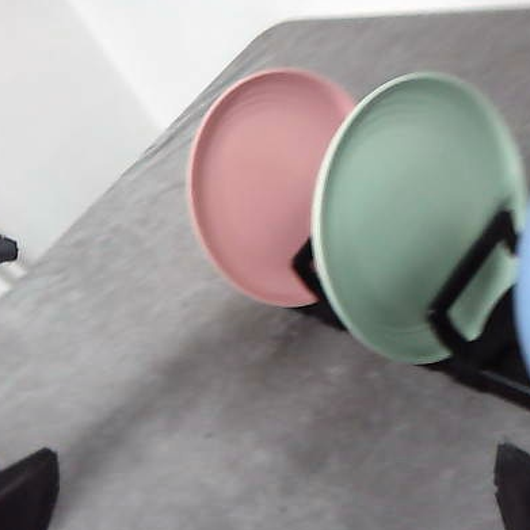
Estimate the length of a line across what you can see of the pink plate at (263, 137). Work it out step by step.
Physical size: about 18.6 cm
Edges: (241, 288), (284, 69)
Size in pixels = sqrt((284 - 241)^2 + (288 - 69)^2) = 223 px
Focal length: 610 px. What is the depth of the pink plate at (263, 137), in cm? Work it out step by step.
Distance = focal length * physical size / size in pixels = 610 * 18.6 / 223 = 50.9 cm
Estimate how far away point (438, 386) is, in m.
0.466
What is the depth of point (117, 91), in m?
1.504
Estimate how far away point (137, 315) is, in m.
0.702
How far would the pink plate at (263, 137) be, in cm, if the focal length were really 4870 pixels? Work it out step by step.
Distance = focal length * physical size / size in pixels = 4870 * 18.6 / 223 = 406.2 cm
